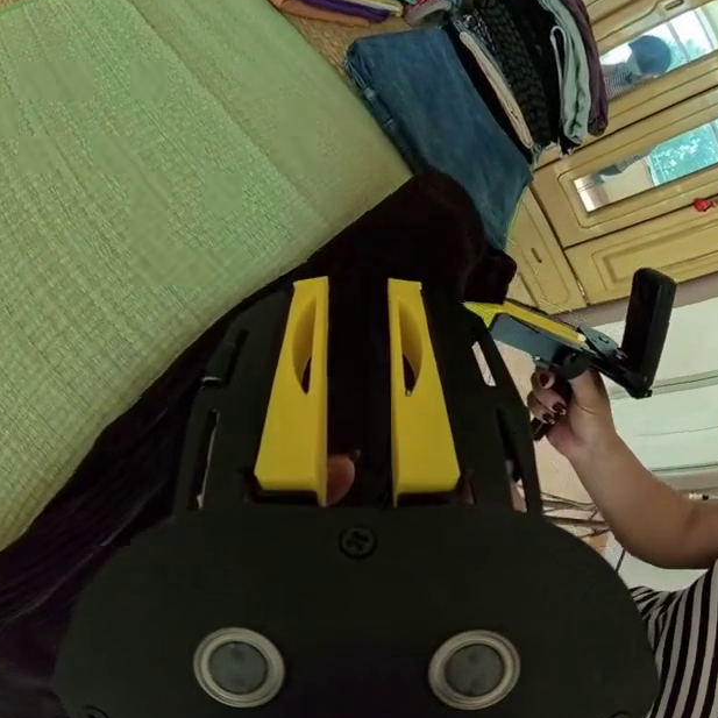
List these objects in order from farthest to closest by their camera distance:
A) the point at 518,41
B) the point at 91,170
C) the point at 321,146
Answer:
the point at 518,41 > the point at 321,146 > the point at 91,170

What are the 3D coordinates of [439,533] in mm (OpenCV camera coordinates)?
(14, 32, 56)

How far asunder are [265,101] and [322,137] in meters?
0.100

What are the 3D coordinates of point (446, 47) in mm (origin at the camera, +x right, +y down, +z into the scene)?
(206, -700, 509)

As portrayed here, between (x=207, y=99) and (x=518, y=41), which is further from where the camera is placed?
(x=518, y=41)

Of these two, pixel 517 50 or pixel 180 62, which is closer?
pixel 180 62

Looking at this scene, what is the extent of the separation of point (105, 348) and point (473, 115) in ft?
2.630

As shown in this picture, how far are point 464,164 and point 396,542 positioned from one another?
664 millimetres

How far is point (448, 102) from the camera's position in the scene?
0.522 metres

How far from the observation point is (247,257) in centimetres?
32.4

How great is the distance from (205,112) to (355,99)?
0.294 metres

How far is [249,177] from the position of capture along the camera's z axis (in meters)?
0.331

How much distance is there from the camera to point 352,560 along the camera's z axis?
2.08 inches

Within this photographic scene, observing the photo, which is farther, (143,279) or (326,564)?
(143,279)

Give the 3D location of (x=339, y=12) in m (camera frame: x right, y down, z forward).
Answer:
(-0.045, -0.737, 0.445)

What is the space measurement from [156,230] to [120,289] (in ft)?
0.224

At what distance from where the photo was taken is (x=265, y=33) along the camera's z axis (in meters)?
0.358

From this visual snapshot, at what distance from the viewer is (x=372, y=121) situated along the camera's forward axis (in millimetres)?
477

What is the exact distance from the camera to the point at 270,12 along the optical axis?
36.7 cm

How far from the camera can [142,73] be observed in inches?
9.66

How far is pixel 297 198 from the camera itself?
36.9cm

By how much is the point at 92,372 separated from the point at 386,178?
476 millimetres

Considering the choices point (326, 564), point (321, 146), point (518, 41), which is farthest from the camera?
point (518, 41)
